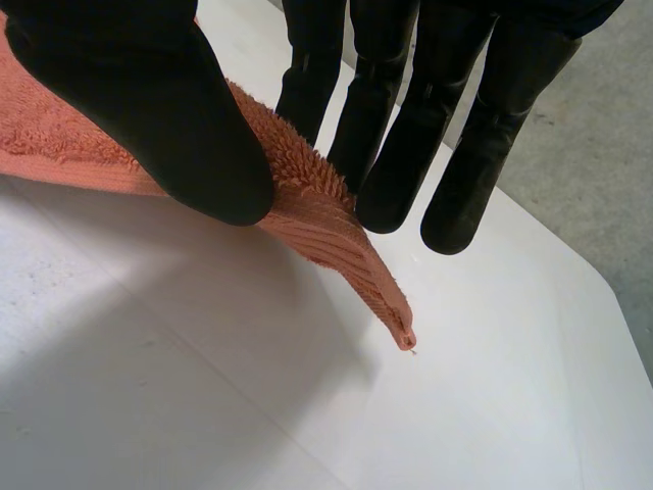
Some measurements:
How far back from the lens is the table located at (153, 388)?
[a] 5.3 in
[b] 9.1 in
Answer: [a]
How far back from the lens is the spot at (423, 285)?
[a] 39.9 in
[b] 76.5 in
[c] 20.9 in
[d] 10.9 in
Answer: [d]
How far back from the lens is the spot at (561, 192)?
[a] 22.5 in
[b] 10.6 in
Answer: [a]
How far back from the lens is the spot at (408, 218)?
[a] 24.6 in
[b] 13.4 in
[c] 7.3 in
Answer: [b]
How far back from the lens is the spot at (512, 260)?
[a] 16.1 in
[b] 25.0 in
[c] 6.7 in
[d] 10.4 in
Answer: [a]
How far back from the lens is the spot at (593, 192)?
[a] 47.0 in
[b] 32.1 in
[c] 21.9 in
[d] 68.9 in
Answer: [c]
